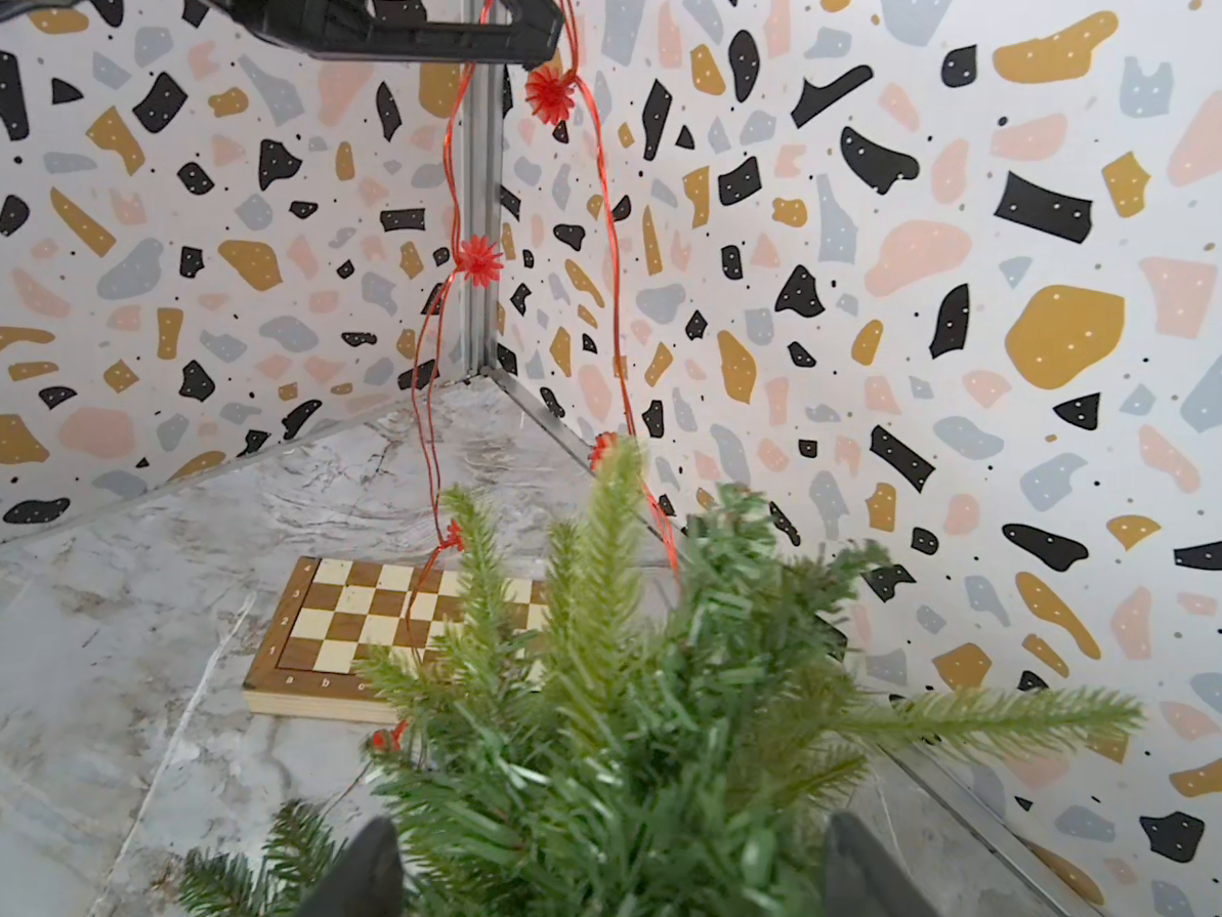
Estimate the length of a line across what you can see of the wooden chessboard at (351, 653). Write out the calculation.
Real size ≈ 12.4 cm
Edges: (345, 719), (361, 562)
Apparent size = √((361 − 345)² + (719 − 562)²) = 158 px
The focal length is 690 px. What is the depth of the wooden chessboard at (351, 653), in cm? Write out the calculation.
Depth = focal length × real size ÷ apparent size = 690 × 12.4 ÷ 158 = 54.2 cm
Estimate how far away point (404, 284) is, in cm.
79.5
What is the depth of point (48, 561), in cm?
58.1
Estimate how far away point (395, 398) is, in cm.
86.7
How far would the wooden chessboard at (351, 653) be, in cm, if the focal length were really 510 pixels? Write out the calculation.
Depth = focal length × real size ÷ apparent size = 510 × 12.4 ÷ 158 = 40.0 cm
